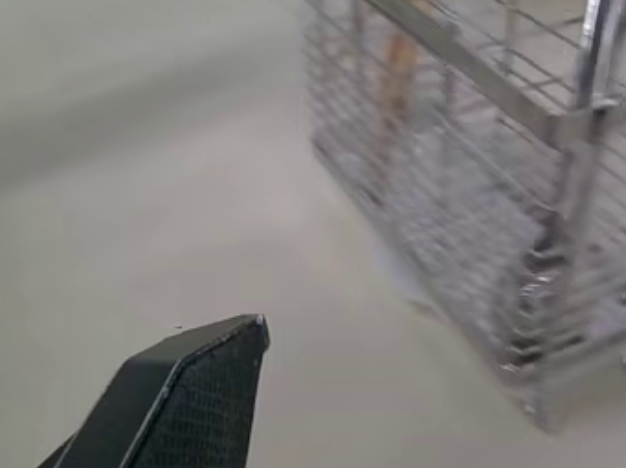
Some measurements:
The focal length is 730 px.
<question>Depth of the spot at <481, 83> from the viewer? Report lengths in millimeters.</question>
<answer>230 mm</answer>
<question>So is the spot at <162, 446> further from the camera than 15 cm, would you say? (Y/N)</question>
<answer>N</answer>
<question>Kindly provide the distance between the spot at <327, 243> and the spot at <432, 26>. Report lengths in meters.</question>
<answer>0.150 m</answer>
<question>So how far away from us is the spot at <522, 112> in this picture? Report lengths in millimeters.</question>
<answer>213 mm</answer>
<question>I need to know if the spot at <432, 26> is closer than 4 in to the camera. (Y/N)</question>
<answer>N</answer>
